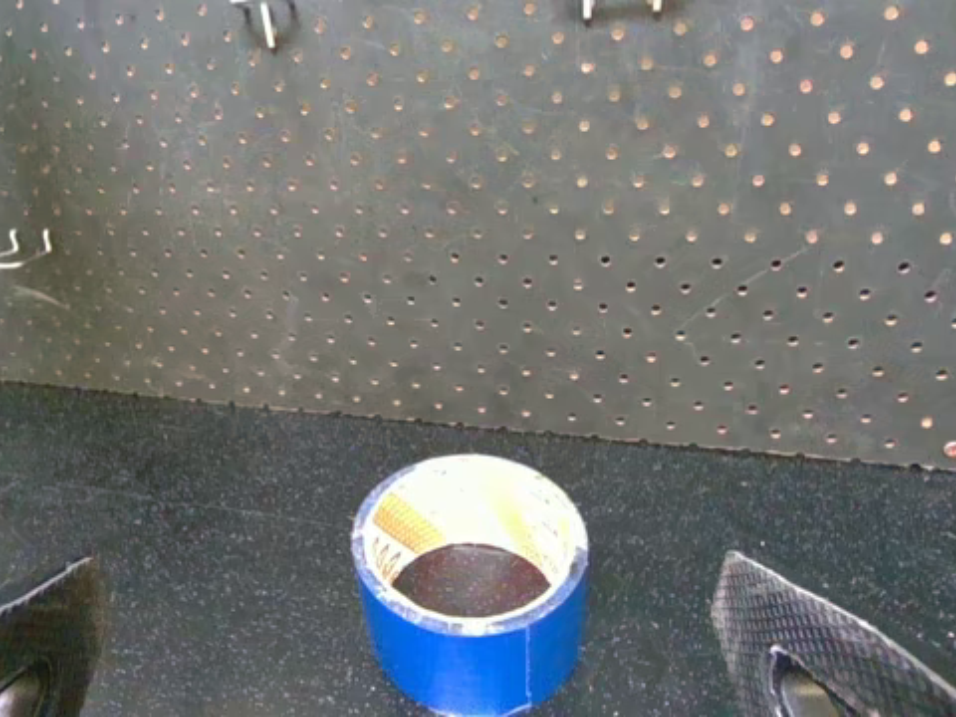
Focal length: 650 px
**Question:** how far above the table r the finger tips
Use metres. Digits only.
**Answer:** 0.158

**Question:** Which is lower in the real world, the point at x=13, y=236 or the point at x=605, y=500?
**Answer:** point at x=605, y=500

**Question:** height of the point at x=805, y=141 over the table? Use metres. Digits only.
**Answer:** 0.158

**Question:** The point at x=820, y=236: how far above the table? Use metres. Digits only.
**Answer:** 0.116

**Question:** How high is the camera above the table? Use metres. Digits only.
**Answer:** 0.235

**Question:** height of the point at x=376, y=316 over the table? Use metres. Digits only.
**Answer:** 0.067

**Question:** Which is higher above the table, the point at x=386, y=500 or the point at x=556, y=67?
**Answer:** point at x=556, y=67

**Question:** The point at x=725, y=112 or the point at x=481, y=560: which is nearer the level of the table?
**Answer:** point at x=481, y=560

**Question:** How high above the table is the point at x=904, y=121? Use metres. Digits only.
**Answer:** 0.164

